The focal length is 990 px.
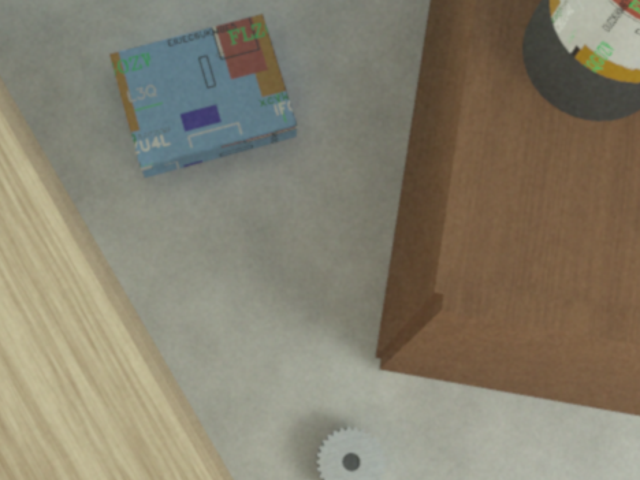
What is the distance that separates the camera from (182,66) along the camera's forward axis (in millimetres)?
601

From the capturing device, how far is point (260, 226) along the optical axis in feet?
1.974

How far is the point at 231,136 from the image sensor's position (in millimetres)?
592

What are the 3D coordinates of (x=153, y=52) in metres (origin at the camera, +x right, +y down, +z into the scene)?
(-0.102, -0.115, 0.602)

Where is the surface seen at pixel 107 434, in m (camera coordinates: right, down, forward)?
(-0.065, 0.059, 0.296)

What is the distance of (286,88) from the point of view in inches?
24.58

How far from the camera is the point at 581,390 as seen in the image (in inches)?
20.76

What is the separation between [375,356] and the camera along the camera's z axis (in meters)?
0.585

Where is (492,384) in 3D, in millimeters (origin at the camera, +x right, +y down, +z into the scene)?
(98, 82, 565)

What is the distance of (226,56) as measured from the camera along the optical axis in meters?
0.604

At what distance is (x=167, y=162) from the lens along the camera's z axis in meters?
0.588

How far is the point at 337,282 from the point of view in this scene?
596 millimetres
